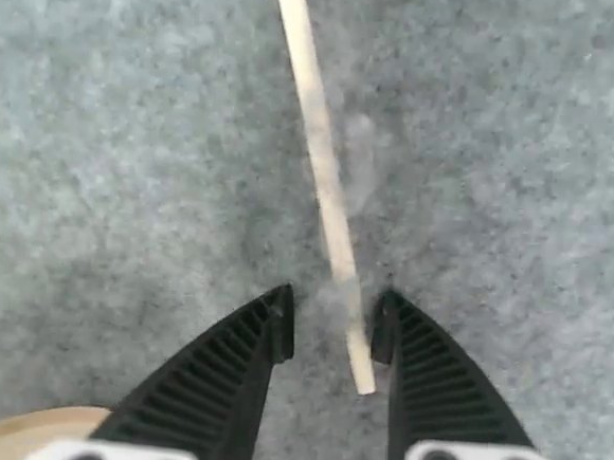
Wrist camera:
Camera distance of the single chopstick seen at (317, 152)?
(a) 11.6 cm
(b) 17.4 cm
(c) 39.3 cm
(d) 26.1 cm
a
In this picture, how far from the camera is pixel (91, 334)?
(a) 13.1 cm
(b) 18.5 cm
a
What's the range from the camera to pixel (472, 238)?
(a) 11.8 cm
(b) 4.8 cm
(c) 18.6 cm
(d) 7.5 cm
a
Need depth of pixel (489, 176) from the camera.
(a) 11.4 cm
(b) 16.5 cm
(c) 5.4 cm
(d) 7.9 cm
a
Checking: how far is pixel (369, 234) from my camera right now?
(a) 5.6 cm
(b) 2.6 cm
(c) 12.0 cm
c
